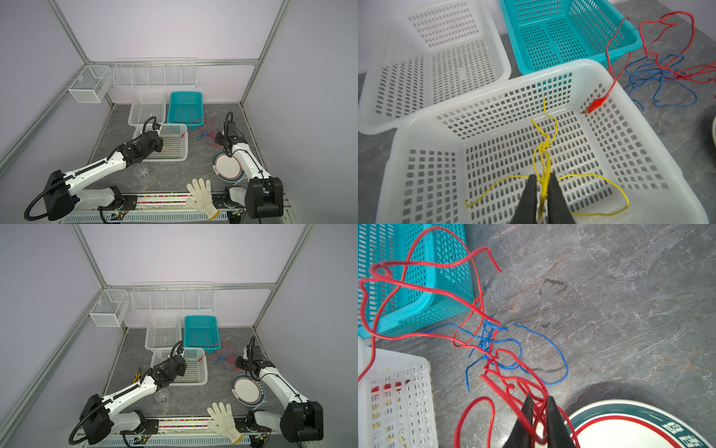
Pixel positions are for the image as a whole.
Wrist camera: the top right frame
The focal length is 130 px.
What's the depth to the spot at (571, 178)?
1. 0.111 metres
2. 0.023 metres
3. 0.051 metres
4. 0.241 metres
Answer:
4
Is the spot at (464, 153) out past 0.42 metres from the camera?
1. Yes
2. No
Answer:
2
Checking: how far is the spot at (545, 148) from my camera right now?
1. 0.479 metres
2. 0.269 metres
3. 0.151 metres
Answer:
2
